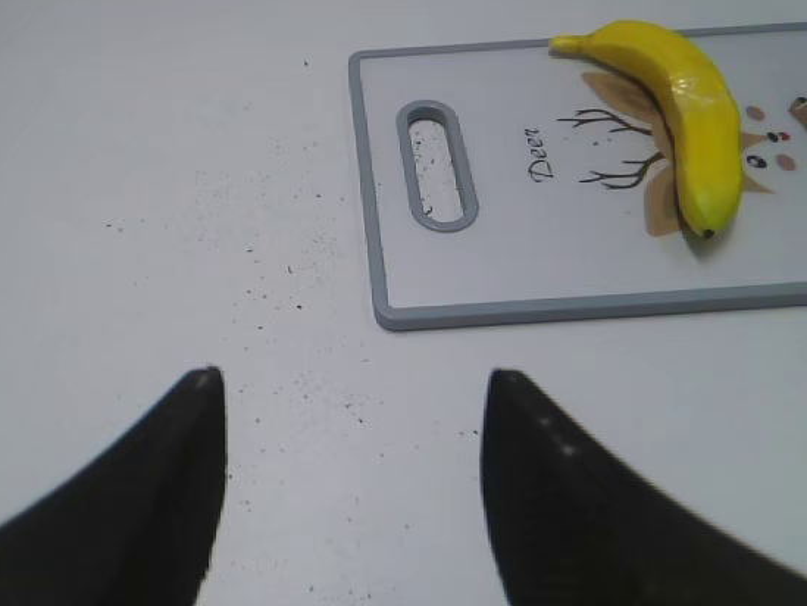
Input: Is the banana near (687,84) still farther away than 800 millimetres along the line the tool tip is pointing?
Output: No
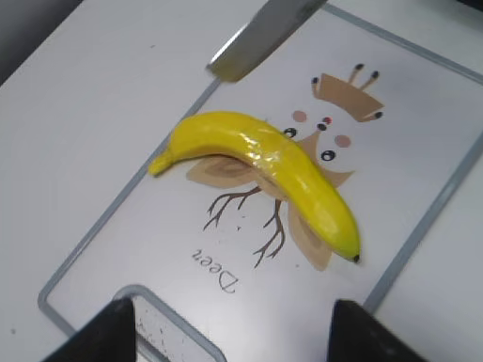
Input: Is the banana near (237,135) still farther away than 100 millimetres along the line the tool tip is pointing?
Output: Yes
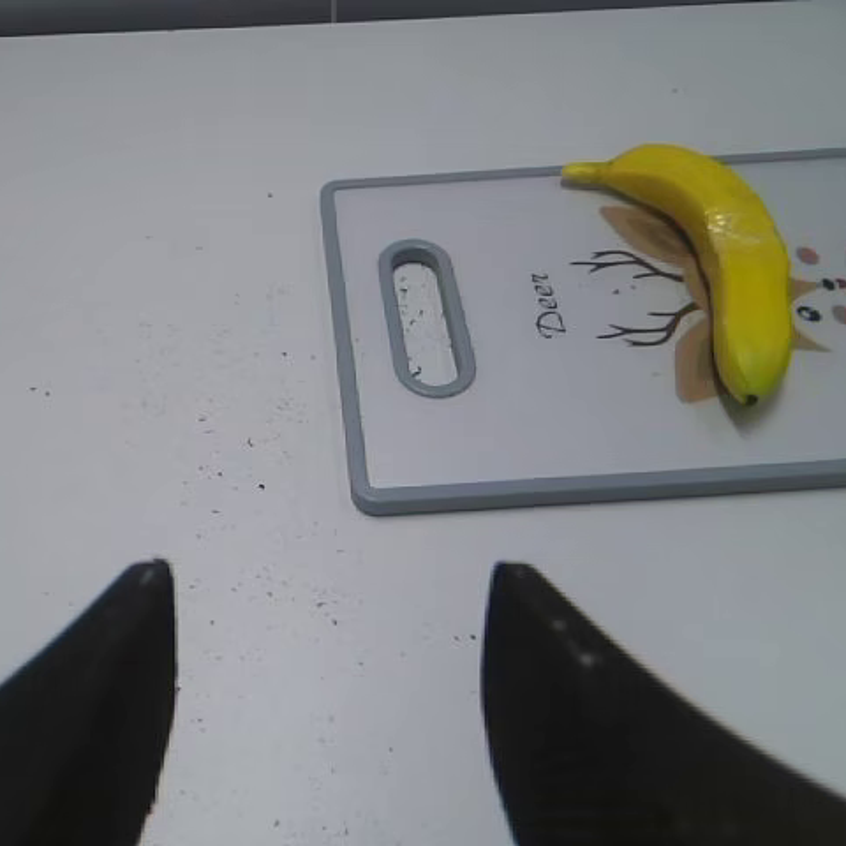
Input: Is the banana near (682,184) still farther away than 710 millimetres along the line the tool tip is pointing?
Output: No
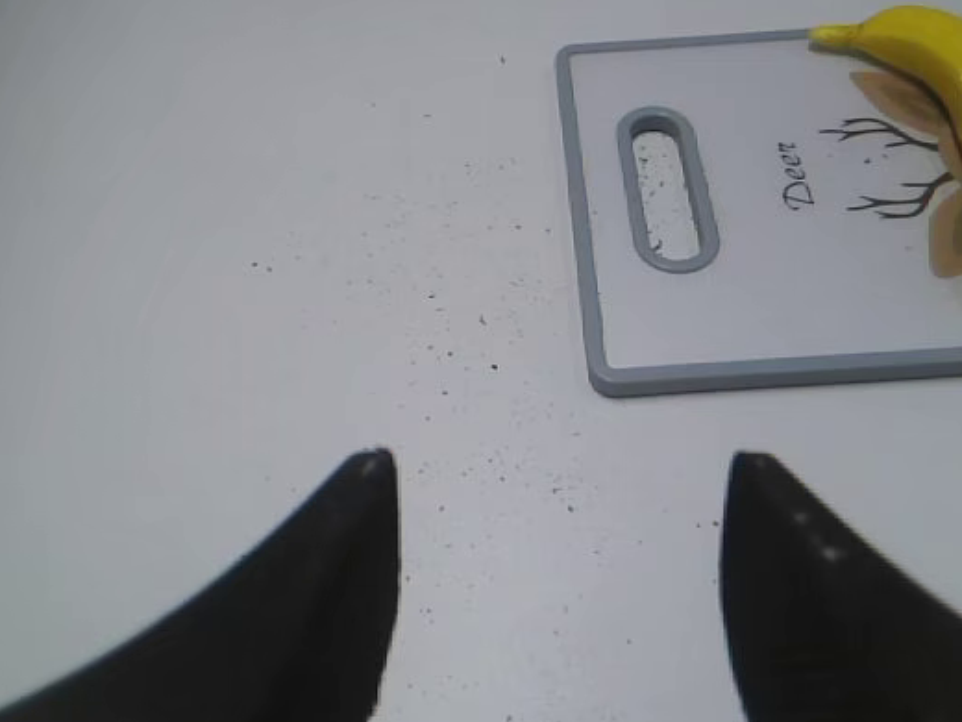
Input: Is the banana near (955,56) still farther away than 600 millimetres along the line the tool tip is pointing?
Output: No
